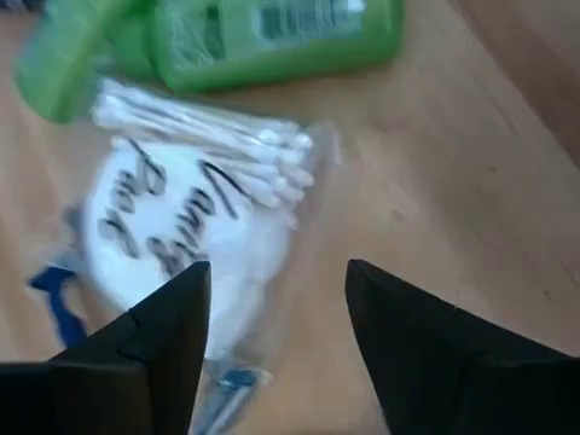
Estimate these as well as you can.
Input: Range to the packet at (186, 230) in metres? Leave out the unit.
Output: 0.132
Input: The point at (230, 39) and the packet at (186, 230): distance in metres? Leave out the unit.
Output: 0.062
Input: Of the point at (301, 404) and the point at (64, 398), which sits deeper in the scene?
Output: point at (301, 404)
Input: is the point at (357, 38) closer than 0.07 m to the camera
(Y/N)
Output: N.
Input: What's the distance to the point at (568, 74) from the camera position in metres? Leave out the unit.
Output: 0.110
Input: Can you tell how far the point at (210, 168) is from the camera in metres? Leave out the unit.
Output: 0.131
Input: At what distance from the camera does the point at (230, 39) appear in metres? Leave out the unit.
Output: 0.117
